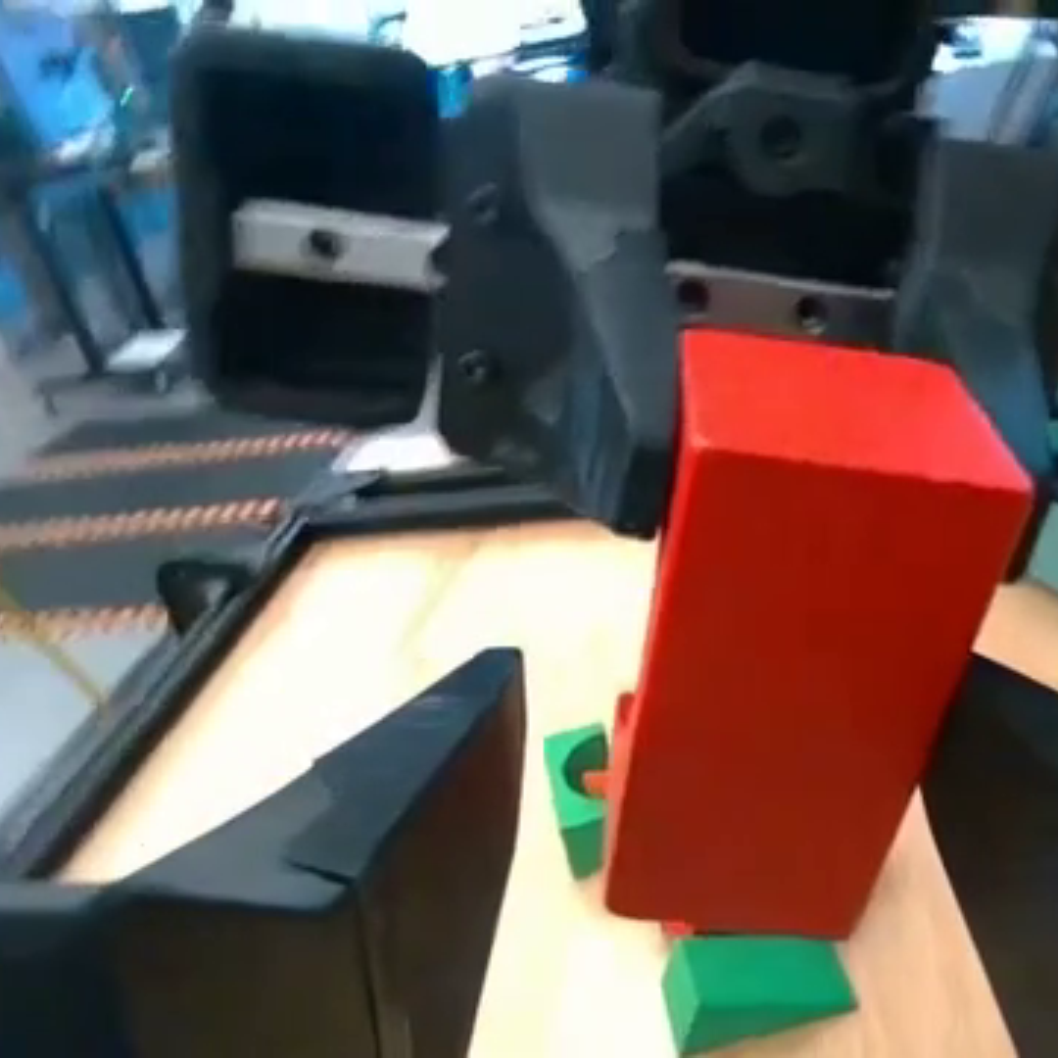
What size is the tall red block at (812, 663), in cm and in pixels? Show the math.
Real size ≈ 6.7 cm
Opposite edges: (763, 932), (870, 354)
Size in the image = √((870 - 763)² + (932 - 354)²) = 588 px
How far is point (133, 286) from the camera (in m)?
4.30
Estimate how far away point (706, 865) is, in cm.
10.7
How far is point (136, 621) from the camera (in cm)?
243.7
